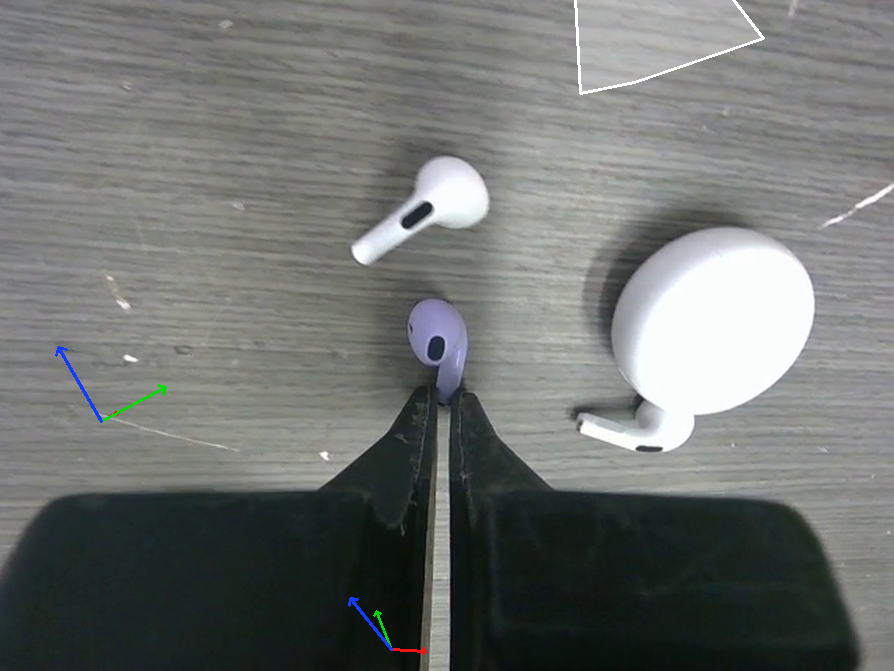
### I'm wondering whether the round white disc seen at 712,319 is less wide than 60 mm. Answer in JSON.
{"answer": true}

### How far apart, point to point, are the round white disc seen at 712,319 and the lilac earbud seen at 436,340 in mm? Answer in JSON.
{"answer_mm": 66}

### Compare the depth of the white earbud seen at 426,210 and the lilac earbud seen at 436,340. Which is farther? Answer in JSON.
{"answer": "lilac earbud"}

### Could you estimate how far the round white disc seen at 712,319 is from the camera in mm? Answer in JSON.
{"answer_mm": 128}

